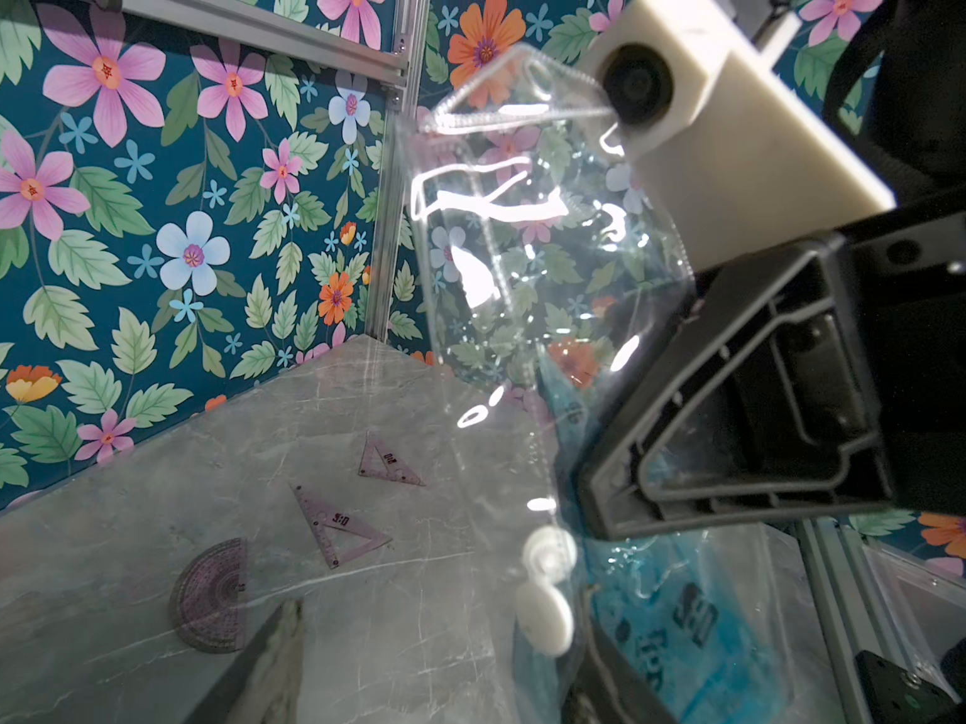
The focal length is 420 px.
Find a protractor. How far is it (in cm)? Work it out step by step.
Position in the image: (212, 600)
Endpoints: (202, 652), (210, 547)
Size in pixels = √((210 - 202)² + (652 - 547)²) = 105 px
Real size ≈ 8.6 cm
Depth = focal length · real size / size in pixels = 420 · 8.6 / 105 = 34.4 cm
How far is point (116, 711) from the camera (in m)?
0.284
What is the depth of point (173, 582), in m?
0.361
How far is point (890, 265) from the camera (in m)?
0.096
